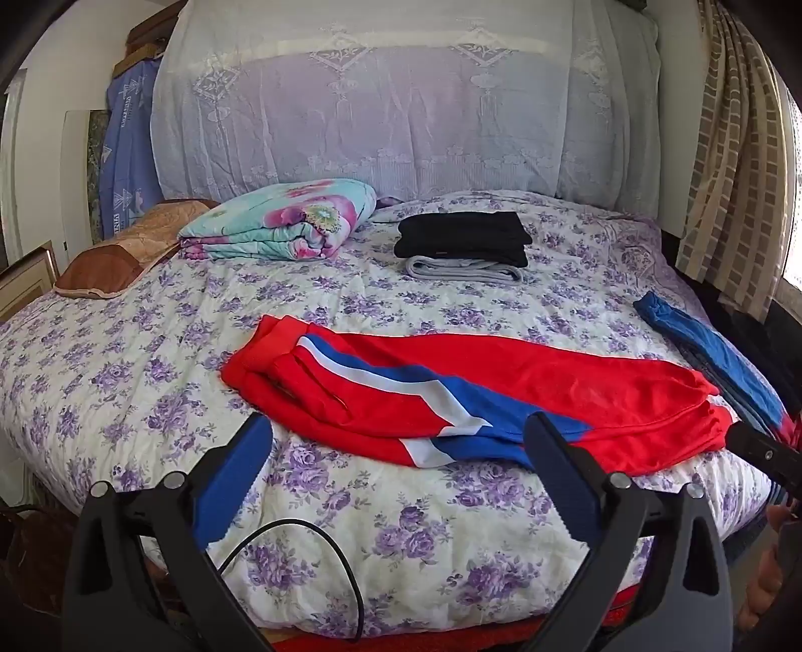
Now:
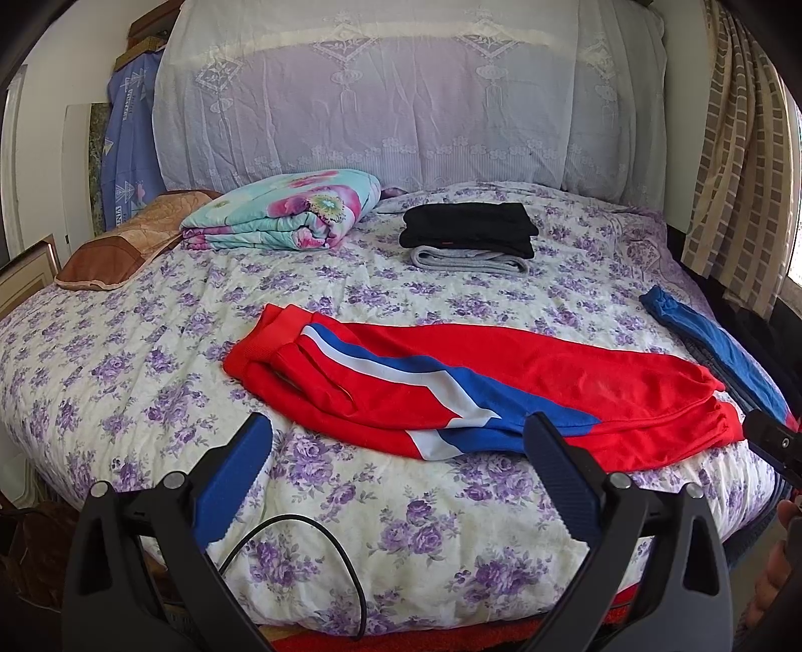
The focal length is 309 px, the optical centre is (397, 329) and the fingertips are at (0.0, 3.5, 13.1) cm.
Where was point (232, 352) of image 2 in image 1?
[229, 362]
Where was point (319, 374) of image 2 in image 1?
[315, 384]
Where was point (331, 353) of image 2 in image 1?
[326, 363]
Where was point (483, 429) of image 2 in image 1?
[475, 437]
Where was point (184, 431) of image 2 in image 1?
[183, 439]
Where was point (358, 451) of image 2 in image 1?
[352, 458]
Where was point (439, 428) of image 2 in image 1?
[432, 436]
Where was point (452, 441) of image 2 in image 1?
[444, 449]
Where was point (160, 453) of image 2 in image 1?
[160, 460]
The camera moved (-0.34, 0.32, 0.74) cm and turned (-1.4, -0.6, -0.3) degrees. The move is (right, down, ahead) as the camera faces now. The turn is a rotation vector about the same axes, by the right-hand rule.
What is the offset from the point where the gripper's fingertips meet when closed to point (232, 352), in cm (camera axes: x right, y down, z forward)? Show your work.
In image 1: (229, 362)
Lens distortion: too large to triangulate
Depth by eye ≈ 28.3 cm
Right of the camera ≈ -16.8 cm
Down from the camera ≈ 2.3 cm
Offset = (right, down, depth) - fingertips = (-16.8, 2.3, 28.3) - (0.0, 3.5, 13.1) = (-16.8, -1.2, 15.2) cm
Would closing now pinch that exact spot? no
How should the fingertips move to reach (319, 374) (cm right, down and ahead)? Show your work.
In image 1: (315, 384)
Lens distortion: small
With the camera's turn undone = (315, 384) rotated by (1.4, 0.6, 0.3) degrees = (319, 376)
Parallax in y = 376 - 374 = 2 px, too small to triangulate
Depth by eye ≈ 28.5 cm
Right of the camera ≈ -7.4 cm
Down from the camera ≈ 4.2 cm
Offset = (right, down, depth) - fingertips = (-7.4, 4.2, 28.5) - (0.0, 3.5, 13.1) = (-7.4, 0.7, 15.4) cm
Would closing now pinch that exact spot? no
